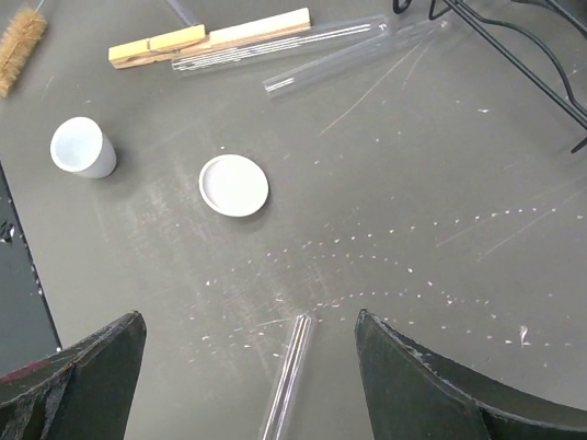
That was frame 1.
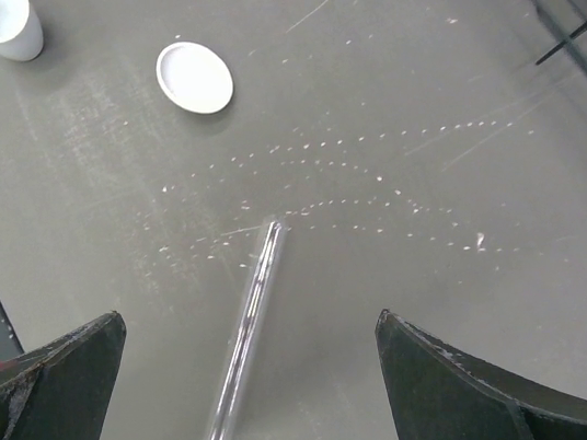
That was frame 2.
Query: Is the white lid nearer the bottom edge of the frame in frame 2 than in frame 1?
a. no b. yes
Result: a
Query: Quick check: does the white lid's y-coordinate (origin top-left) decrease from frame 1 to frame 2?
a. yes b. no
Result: a
